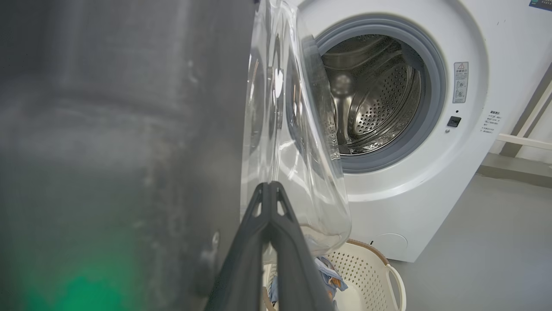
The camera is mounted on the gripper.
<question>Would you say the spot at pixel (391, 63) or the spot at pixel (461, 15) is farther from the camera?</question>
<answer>Measured from the camera, the farther of the spot at pixel (391, 63) and the spot at pixel (461, 15) is the spot at pixel (391, 63).</answer>
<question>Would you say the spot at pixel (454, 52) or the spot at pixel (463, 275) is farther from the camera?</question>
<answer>Measured from the camera, the farther of the spot at pixel (454, 52) and the spot at pixel (463, 275) is the spot at pixel (463, 275).</answer>
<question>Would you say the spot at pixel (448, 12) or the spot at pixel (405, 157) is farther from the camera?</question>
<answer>Measured from the camera, the farther of the spot at pixel (448, 12) and the spot at pixel (405, 157) is the spot at pixel (405, 157).</answer>
